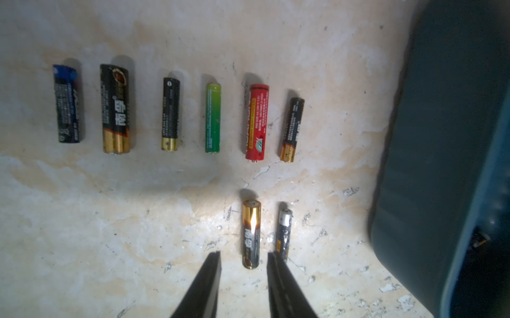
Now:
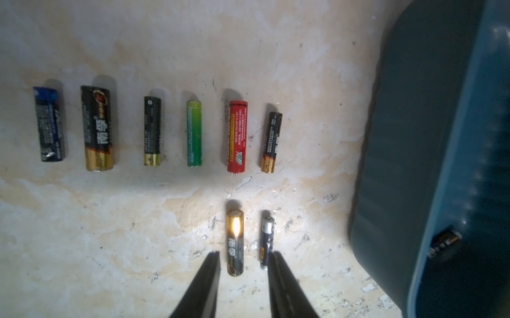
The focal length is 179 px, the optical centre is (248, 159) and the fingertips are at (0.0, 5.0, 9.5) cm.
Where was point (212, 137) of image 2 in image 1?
[230, 123]
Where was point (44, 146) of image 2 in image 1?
[62, 126]
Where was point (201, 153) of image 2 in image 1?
[219, 139]
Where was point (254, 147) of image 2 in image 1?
[273, 135]
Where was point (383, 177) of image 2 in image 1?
[412, 169]
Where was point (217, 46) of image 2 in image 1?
[239, 27]
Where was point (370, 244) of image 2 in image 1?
[396, 240]
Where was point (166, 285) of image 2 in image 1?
[179, 275]
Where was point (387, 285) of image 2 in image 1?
[414, 285]
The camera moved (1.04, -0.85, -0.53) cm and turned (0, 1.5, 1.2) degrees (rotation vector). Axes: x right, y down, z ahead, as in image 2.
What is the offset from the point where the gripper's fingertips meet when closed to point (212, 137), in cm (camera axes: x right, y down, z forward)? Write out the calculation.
Match in image 1: (230, 123)
Lens distortion: small, but non-square pixels can throw off triangulation
Estimated depth ~ 13.3 cm
Right of the camera = (x - centre x) * depth / focal length = (212 - 248) * 13.3 / 179 = -2.7 cm
Down from the camera = (y - centre y) * depth / focal length = (137 - 159) * 13.3 / 179 = -1.6 cm
Offset = (right, down, depth) - fingertips = (-2.7, -1.6, 13.3) - (0.0, 5.0, 9.5) = (-2.7, -6.6, 3.8) cm
Would the fingertips close on that exact spot? no
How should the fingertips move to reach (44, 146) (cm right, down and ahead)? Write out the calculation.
Match in image 1: (62, 126)
Lens distortion: small, but non-square pixels can throw off triangulation
Estimated depth ~ 10.9 cm
Right of the camera = (x - centre x) * depth / focal length = (44 - 248) * 10.9 / 179 = -12.4 cm
Down from the camera = (y - centre y) * depth / focal length = (146 - 159) * 10.9 / 179 = -0.8 cm
Offset = (right, down, depth) - fingertips = (-12.4, -0.8, 10.9) - (0.0, 5.0, 9.5) = (-12.4, -5.8, 1.4) cm
Would the fingertips close on that exact spot? no
